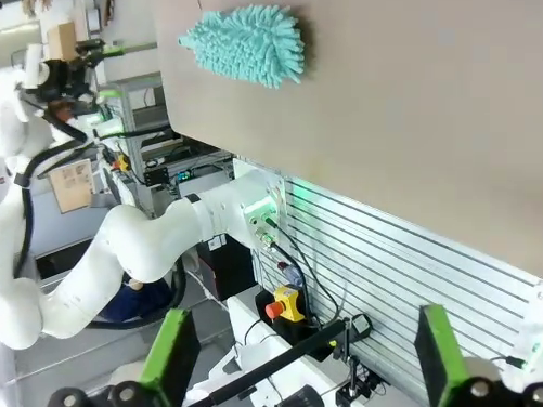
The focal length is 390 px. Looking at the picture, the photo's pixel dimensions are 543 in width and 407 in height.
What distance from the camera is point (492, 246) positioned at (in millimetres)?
346

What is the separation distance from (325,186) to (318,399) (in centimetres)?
61.0

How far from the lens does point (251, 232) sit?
0.95 m

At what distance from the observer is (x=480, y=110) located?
31.4 centimetres

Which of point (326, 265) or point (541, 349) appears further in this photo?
point (326, 265)

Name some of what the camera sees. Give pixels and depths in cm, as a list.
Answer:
- duster (245,43): 50.2 cm

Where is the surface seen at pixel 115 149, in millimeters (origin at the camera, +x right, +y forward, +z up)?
(-991, 2341, 339)

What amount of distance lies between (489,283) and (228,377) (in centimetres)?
90.2

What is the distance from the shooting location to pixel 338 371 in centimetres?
86.5

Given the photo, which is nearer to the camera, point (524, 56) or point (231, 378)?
point (524, 56)

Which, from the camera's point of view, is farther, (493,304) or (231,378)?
(231,378)

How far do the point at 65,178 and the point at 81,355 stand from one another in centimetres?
219.9

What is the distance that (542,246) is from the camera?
0.30 metres

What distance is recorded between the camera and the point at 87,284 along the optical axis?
78.2 centimetres

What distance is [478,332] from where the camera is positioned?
21.64 inches

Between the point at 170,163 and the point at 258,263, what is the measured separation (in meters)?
1.75

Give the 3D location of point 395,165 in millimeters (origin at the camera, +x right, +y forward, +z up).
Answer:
(139, 426, 44)

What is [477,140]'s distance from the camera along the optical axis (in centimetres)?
32.8
